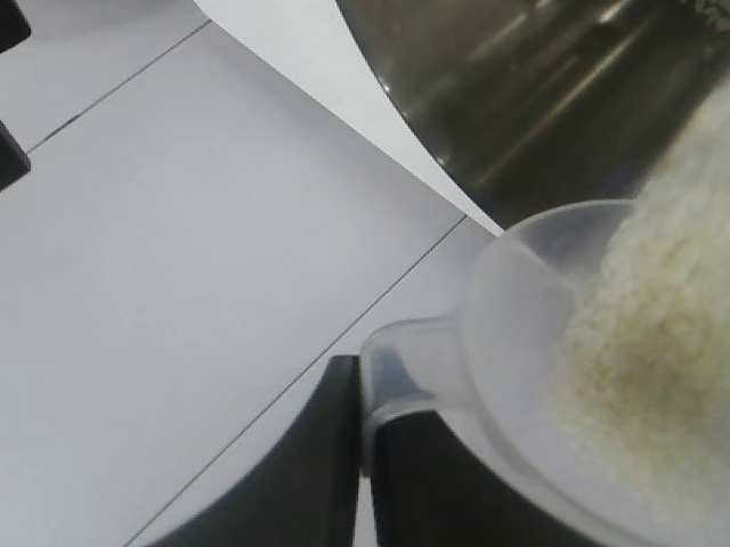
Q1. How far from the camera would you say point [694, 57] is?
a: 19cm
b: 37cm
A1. a

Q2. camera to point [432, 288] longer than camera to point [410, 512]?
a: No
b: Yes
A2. b

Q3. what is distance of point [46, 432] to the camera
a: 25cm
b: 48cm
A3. b

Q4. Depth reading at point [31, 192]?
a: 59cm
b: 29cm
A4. a

